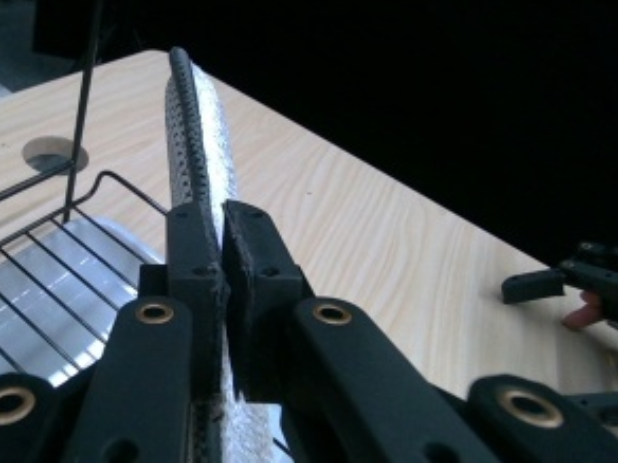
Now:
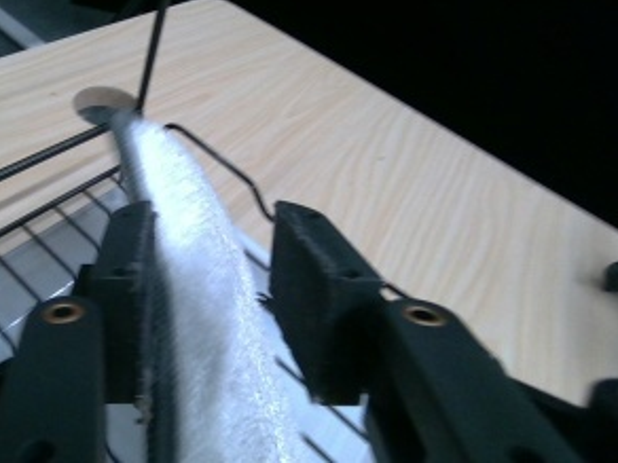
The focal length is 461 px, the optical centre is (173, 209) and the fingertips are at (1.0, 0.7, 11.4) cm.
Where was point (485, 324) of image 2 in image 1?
[399, 336]
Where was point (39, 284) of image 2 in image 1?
out of view
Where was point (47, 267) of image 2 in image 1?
out of view
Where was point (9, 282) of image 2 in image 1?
out of view
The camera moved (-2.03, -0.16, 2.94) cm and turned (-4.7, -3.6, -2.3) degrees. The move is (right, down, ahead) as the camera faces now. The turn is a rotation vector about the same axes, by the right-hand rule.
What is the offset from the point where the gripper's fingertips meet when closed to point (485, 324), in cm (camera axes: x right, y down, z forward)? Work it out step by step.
In image 1: (399, 336)
Lens distortion: small
With the camera's turn undone = (399, 336) rotated by (4.7, 3.6, 2.3) degrees = (426, 309)
Disparity in x = 426 - 485 = -59 px
Pixels from centre = 426 - 173 = 253 px
Depth = (focal length * move right - pixels from centre * move ahead) / disparity = (461 * (-2.03) - 253 * 2.94) / (-59) = (-935.83 - 743.82) / (-59) = -1679.65 / (-59) = 28.5 cm
Right of the camera ≈ 19.5 cm
Down from the camera ≈ 7.2 cm
Offset = (right, down, depth) - fingertips = (19.5, 7.2, 28.5) - (1.0, 0.7, 11.4) = (18.5, 6.5, 17.1) cm
Between the fingers? no
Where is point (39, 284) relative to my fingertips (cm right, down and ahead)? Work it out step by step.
In image 1: out of view, so can't triangulate
Estimated depth ≈ 20.9 cm
Right of the camera = (x - centre x) * depth / focal length = (39 - 173) * 20.9 / 461 = -6.1 cm
Down from the camera = (y - centre y) * depth / focal length = (284 - 209) * 20.9 / 461 = 3.4 cm
Offset = (right, down, depth) - fingertips = (-6.1, 3.4, 20.9) - (1.0, 0.7, 11.4) = (-7.1, 2.7, 9.5) cm
Between the fingers? no
